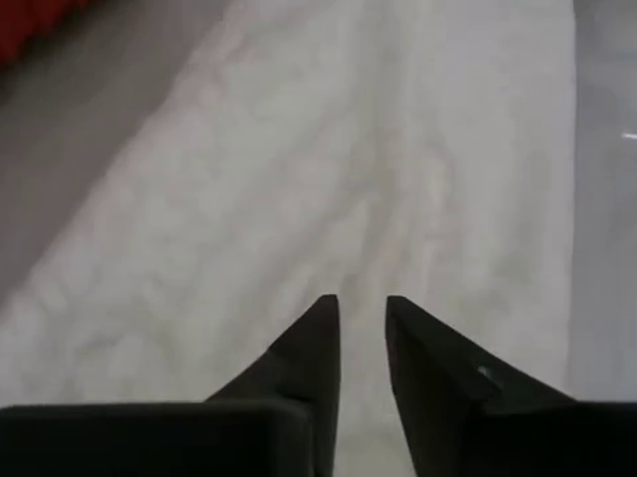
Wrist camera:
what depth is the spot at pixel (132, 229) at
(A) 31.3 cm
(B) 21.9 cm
(B)
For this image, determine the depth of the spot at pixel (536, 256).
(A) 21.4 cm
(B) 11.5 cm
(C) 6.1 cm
(A)
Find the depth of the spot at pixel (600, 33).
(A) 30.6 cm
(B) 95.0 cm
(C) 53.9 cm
(A)
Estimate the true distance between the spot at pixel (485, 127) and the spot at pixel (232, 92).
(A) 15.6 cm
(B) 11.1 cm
(A)
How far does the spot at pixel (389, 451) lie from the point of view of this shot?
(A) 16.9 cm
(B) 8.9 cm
(A)
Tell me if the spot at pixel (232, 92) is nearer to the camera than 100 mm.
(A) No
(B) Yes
(A)
